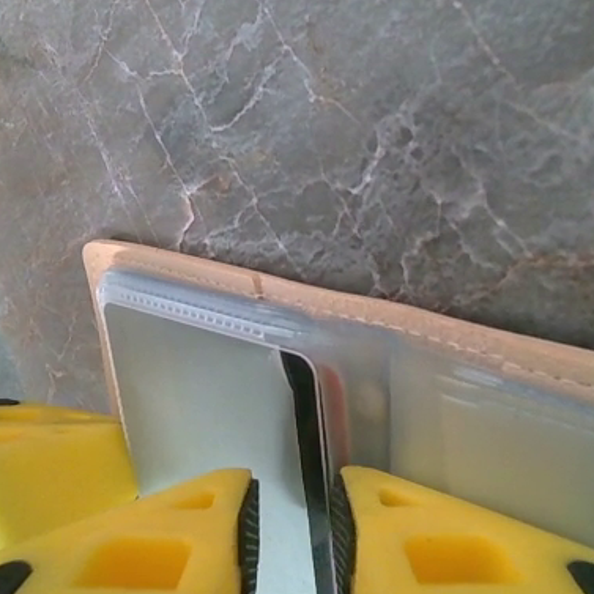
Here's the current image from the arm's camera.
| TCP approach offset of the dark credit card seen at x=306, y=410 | 0.7 cm. |
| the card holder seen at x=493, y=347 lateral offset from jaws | Right 2.3 cm. |
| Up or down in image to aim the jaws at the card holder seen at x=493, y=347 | Up. |
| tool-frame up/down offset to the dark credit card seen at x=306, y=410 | Up 1.1 cm. |
